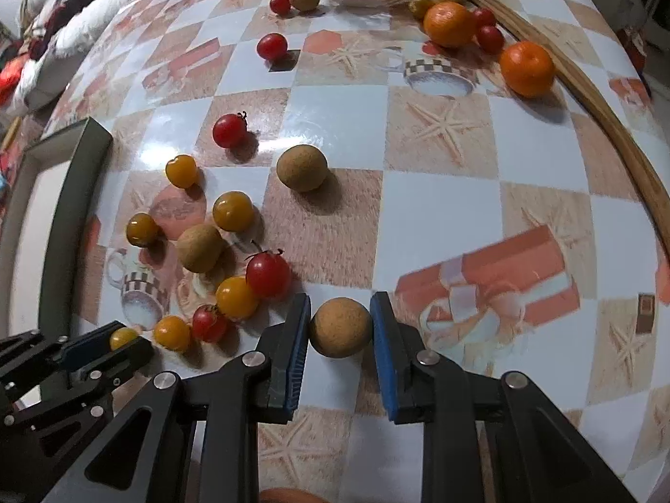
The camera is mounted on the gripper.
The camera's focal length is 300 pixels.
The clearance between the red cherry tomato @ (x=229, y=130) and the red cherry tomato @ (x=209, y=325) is 9.5 cm.
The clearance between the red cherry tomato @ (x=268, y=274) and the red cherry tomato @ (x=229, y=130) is 7.5 cm.
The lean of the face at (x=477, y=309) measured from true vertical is 90 degrees.
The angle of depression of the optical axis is 75 degrees.
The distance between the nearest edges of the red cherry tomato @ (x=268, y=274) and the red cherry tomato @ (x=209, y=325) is 2.4 cm.
